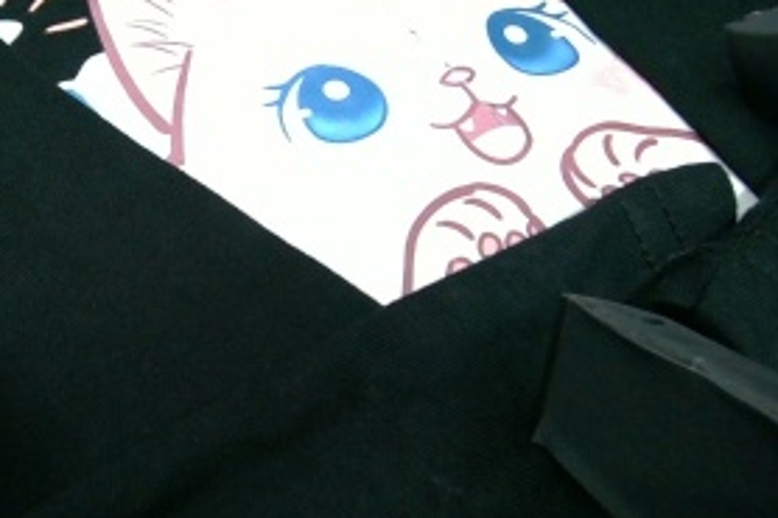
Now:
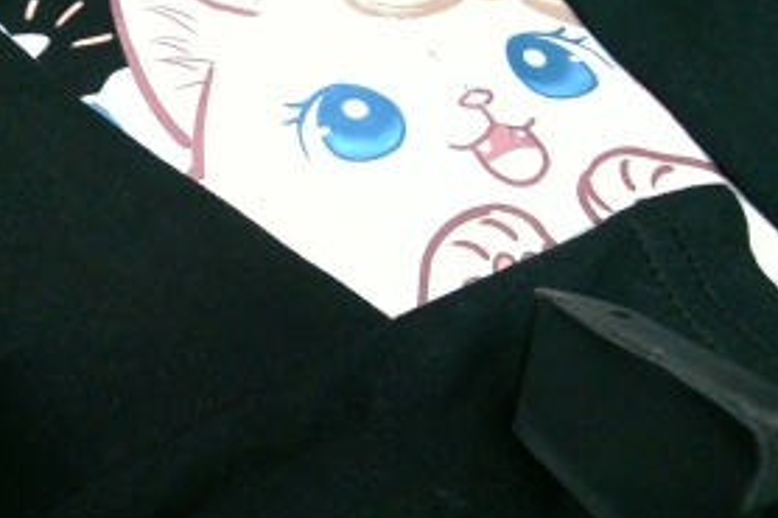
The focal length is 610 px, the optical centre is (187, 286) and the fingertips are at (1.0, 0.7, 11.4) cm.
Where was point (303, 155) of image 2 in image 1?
[284, 137]
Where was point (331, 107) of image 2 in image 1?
[312, 89]
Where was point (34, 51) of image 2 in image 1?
[8, 37]
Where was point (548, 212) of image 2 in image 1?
[532, 190]
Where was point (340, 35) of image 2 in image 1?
[318, 14]
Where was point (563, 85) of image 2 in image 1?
[545, 61]
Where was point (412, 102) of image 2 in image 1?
[393, 81]
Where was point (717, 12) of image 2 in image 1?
out of view
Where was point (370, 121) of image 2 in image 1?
[352, 102]
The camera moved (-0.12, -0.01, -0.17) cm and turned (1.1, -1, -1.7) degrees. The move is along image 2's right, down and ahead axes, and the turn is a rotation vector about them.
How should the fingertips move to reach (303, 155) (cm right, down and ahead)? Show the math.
In image 1: (284, 137)
Lens distortion: small
Corrected for the turn = (284, 137) rotated by (-1.1, 1, 1.7) degrees = (299, 152)
Disparity in x = 299 - 303 = -4 px, too small to triangulate
Depth by eye: about 12.3 cm
Right of the camera = (x - centre x) * depth / focal length = (303 - 187) * 12.3 / 610 = 2.3 cm
Down from the camera = (y - centre y) * depth / focal length = (155 - 286) * 12.3 / 610 = -2.6 cm
From the fingertips = (right, down, depth) - fingertips = (2.3, -2.6, 12.3) - (1.0, 0.7, 11.4) = (1.3, -3.3, 0.9) cm
Would the fingertips close on that exact spot? no
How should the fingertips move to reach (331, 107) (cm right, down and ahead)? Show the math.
In image 1: (312, 89)
Lens distortion: small
Corrected for the turn = (312, 89) rotated by (-1.1, 1, 1.7) degrees = (328, 105)
Disparity in x = 328 - 331 = -3 px, too small to triangulate
Depth by eye: about 12.9 cm
Right of the camera = (x - centre x) * depth / focal length = (331 - 187) * 12.9 / 610 = 3.0 cm
Down from the camera = (y - centre y) * depth / focal length = (107 - 286) * 12.9 / 610 = -3.8 cm
From the fingertips = (right, down, depth) - fingertips = (3.0, -3.8, 12.9) - (1.0, 0.7, 11.4) = (2.0, -4.5, 1.5) cm
Would the fingertips close on that exact spot? no
